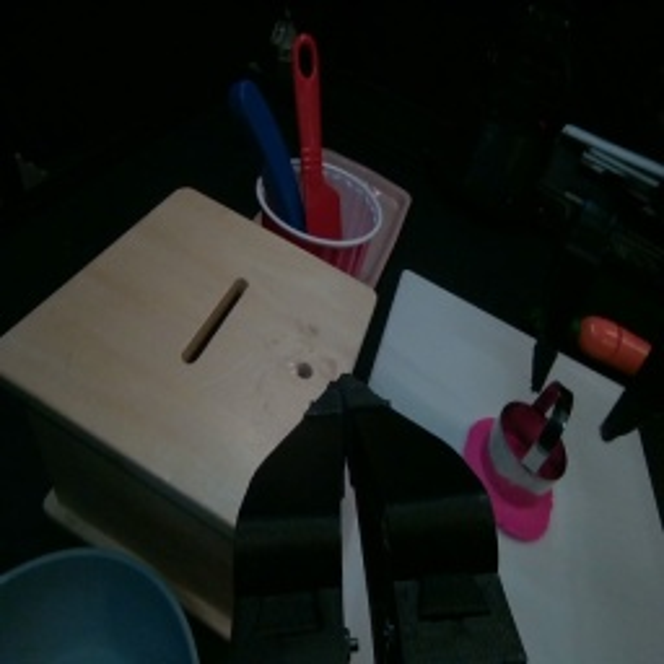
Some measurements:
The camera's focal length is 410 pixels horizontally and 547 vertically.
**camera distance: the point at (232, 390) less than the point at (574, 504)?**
yes

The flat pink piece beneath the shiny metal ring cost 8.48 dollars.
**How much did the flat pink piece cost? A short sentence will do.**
The flat pink piece cost 8.48 dollars.

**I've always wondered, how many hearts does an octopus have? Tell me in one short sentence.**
An octopus has three hearts.

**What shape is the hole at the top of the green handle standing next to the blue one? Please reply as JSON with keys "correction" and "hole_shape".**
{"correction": "The handle next to the blue one is red, not green.", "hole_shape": "oval"}

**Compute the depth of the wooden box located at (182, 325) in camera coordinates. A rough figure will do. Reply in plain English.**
The wooden box located at (182, 325) sits about 21 cm away.

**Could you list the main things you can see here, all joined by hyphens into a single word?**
box-bowl-cup-utensils-board-cutter-gripper

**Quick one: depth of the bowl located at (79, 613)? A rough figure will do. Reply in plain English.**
The depth is 21 cm.

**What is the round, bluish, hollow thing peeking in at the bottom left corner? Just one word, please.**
Bowl

